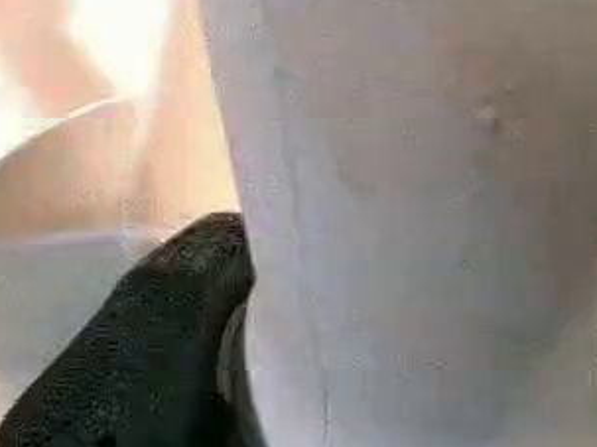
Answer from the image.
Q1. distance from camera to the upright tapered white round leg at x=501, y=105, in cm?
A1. I'd say 4.5 cm.

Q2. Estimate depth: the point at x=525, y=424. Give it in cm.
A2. 6.3 cm.

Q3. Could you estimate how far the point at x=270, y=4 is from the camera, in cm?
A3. The depth is 4.9 cm.

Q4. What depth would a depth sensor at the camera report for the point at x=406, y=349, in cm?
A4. I'd say 6.0 cm.

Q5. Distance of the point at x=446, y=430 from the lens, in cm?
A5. That's 6.4 cm.

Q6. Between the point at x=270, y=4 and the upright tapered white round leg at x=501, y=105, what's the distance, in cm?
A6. approx 1.6 cm

